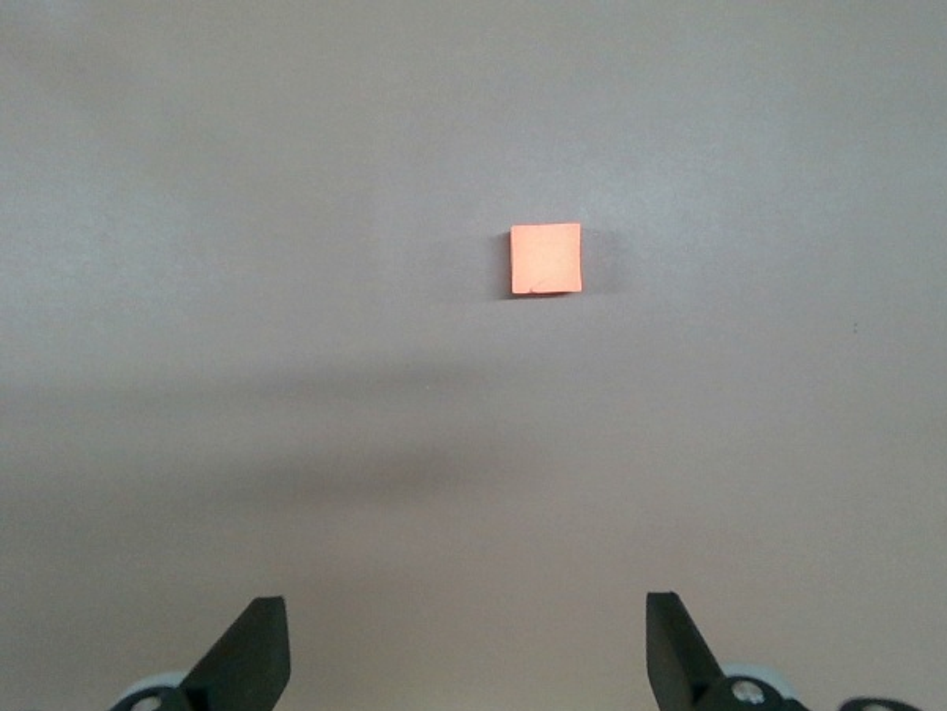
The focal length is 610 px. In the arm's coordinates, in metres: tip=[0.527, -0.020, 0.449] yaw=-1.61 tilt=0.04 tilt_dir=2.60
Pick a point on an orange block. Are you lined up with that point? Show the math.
Orange block: at (544, 248)
Where the gripper would land: (502, 371)
Error right in the picture ≈ 0.039 m
Error up in the picture ≈ 0.117 m
Picture right, in the arm's axes = (cos(yaw), sin(yaw)) = (cos(-1.61), sin(-1.61)) = (-0.039, -0.999)
Picture up, in the arm's axes = (-sin(yaw), cos(yaw)) = (0.999, -0.039)
Move = error right × picture right + error up × picture up = 0.039 × (-0.039, -0.999) + 0.117 × (0.999, -0.039) = (0.115, -0.044) m
Target = tip + move = (0.527, -0.020) + (0.115, -0.044) = (0.642, -0.064) m
Length of the move = √(0.115² + (-0.044)²) = 0.123 m
Lined up (within 0.02 m)? 0.123 ≥ 0.02, so no
